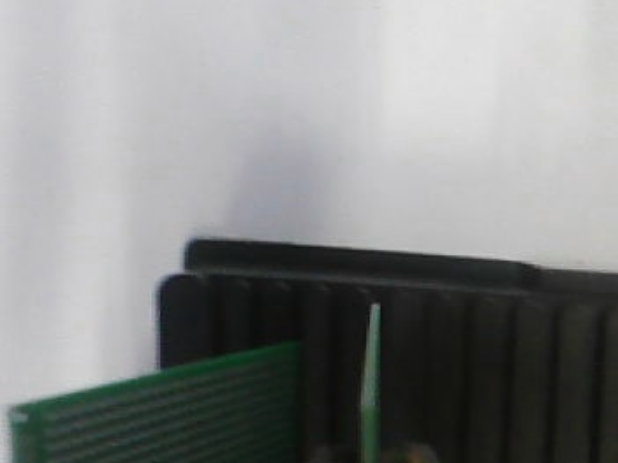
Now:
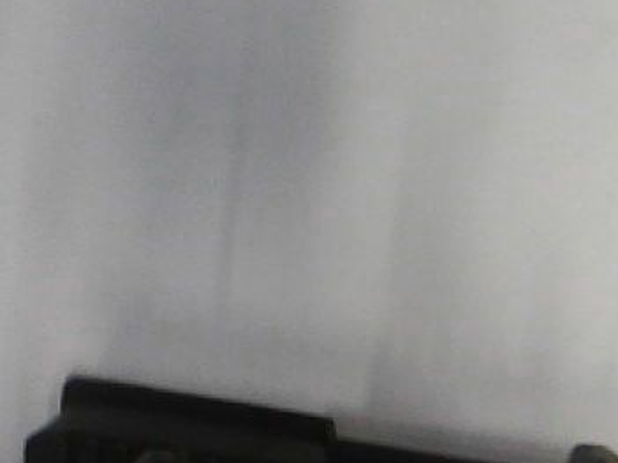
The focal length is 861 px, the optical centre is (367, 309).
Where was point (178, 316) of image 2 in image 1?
[323, 152]
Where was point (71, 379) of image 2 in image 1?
[192, 241]
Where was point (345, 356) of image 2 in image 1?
[541, 181]
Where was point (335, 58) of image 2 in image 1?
out of view
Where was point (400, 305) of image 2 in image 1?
[609, 108]
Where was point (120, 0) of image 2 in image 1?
out of view
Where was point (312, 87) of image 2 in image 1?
out of view
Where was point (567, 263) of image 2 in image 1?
out of view
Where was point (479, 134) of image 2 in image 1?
out of view
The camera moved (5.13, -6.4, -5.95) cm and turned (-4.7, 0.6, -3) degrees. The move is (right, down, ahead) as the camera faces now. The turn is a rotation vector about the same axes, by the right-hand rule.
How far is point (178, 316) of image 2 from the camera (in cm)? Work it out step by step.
Same point in image 1: (323, 152)
Lens distortion: small
Without the rotation = (323, 152) rotated by (4.7, -0.6, 3) degrees = (323, 75)
Disparity in y = 75 - 316 = -241 px
Pixels from centre = 75 - 309 = -234 px
Depth = (focal length * move down - pixels from centre * move ahead) / disparity = (861 * (-6.4) - (-234) * (-5.95)) / (-241) = (-5510.4 - 1392.3) / (-241) = -6902.7 / (-241) = 28.6 cm
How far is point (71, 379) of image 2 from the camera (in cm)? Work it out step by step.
Same point in image 1: (192, 241)
Lens distortion: small
Without the rotation = (192, 241) rotated by (4.7, -0.6, 3) degrees = (186, 160)
Disparity in y = 160 - 379 = -219 px
Pixels from centre = 160 - 309 = -149 px
Depth = (focal length * move down - pixels from centre * move ahead) / disparity = (861 * (-6.4) - (-149) * (-5.95)) / (-219) = (-5510.4 - 886.55) / (-219) = -6396.95 / (-219) = 29.2 cm
